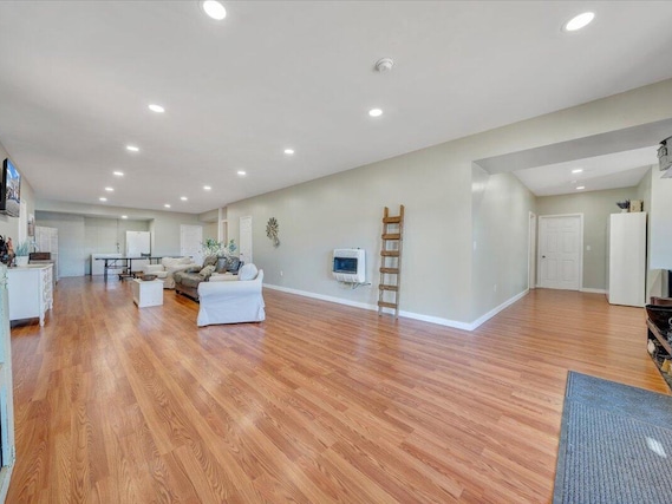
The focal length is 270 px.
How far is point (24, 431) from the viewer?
1617 mm

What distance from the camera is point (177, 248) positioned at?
37.1 ft

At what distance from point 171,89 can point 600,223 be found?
9.19m

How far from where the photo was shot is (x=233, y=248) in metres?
8.11

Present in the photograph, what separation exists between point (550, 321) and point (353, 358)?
3469 mm

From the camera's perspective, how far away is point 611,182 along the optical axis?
609 cm

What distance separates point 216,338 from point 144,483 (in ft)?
6.92

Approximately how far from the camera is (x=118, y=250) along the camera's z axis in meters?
10.7

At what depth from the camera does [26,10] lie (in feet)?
5.58

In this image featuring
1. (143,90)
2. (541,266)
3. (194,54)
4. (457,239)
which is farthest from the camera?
(541,266)

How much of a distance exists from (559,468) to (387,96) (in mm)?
3040

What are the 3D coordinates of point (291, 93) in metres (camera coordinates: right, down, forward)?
(-0.44, -1.55, 2.68)

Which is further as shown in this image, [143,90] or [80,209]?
[80,209]

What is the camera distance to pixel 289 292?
21.5 feet

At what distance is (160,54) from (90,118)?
5.99ft

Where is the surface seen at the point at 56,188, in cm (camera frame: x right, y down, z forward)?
(-714, -163, 686)

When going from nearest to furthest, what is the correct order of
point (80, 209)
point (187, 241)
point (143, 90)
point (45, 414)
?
point (45, 414)
point (143, 90)
point (80, 209)
point (187, 241)

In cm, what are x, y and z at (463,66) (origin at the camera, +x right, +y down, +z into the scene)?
(106, -154, 229)

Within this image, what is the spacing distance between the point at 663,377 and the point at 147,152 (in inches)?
266

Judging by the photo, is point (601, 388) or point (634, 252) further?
point (634, 252)

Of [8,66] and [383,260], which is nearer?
[8,66]

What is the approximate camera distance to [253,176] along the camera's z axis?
19.0 feet

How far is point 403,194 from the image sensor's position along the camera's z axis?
447 centimetres
